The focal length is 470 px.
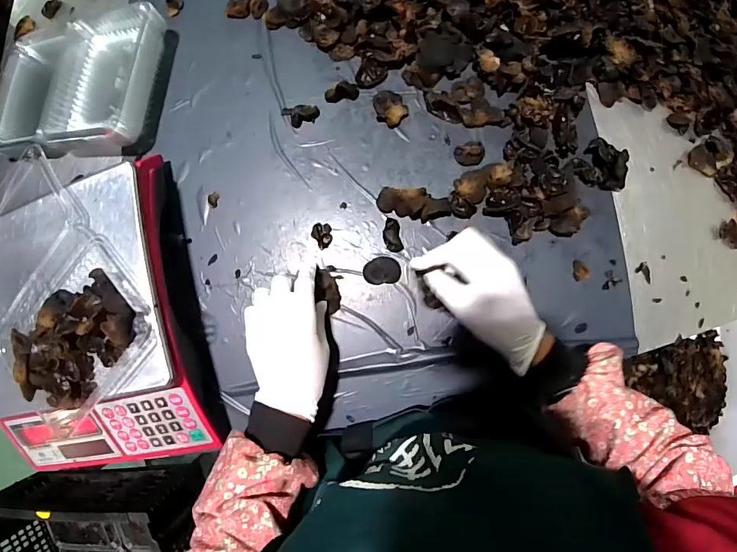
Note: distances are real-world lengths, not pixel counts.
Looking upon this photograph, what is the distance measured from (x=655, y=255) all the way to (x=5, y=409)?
0.785 metres

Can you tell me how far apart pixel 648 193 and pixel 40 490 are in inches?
41.91

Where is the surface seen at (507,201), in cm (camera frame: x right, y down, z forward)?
(14.8, -8.0, 48.3)

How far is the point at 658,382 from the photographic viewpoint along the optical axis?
33.94 inches

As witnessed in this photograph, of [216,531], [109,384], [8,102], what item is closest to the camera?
[216,531]

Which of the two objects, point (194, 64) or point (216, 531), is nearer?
point (216, 531)

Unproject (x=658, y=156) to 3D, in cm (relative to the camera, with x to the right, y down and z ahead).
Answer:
(36.2, -15.5, 49.7)

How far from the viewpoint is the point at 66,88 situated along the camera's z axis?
469mm

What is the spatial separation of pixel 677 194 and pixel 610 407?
320mm

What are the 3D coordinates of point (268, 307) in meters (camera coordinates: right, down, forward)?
(-0.095, 0.030, 0.441)

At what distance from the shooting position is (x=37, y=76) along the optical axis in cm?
48.3

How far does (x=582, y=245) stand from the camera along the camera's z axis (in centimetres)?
49.3

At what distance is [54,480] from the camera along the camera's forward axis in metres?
0.682

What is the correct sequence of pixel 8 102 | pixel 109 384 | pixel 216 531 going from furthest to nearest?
pixel 8 102, pixel 109 384, pixel 216 531

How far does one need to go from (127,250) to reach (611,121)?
55.8 cm

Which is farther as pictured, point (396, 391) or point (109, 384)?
point (396, 391)

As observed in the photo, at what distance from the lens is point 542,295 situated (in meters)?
0.494

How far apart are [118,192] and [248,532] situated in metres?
0.333

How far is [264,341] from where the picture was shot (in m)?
0.435

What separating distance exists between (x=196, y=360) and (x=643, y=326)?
51.2 centimetres

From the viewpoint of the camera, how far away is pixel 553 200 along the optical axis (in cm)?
47.7

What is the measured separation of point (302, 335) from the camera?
42.4 cm
